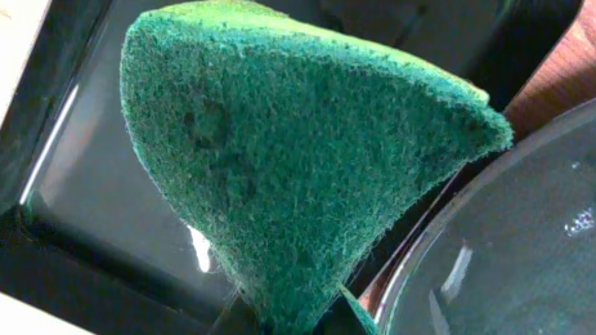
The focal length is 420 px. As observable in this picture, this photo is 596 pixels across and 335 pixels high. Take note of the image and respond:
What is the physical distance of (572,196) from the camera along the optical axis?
23.7 centimetres

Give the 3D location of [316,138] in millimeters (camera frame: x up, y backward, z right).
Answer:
(5, -65, 3)

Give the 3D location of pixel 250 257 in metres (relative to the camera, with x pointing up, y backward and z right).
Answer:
(-0.016, -0.074, -0.008)

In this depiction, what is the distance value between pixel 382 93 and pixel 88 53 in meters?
0.19

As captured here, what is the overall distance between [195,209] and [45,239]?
0.685 ft

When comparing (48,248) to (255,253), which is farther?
(48,248)

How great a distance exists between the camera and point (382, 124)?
0.215 feet

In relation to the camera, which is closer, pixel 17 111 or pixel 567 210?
pixel 17 111

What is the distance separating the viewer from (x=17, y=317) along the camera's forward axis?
10.38 inches

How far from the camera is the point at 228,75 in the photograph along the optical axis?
0.209 feet

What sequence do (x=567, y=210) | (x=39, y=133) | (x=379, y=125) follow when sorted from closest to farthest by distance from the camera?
1. (x=379, y=125)
2. (x=39, y=133)
3. (x=567, y=210)

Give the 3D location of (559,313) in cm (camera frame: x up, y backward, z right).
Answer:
(-9.0, -26.4, 16.0)

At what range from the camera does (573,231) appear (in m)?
0.24

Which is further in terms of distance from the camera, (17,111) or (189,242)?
(189,242)

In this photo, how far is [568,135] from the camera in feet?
0.73

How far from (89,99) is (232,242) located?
176mm

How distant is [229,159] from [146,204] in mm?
185

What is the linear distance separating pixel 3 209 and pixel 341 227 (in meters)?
0.22

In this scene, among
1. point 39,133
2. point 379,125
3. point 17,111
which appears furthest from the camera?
point 39,133

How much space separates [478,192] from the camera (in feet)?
0.76

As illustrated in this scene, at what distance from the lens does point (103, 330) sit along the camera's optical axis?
22.3cm

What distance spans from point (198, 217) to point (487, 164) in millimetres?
194

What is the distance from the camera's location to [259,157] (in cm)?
6.7
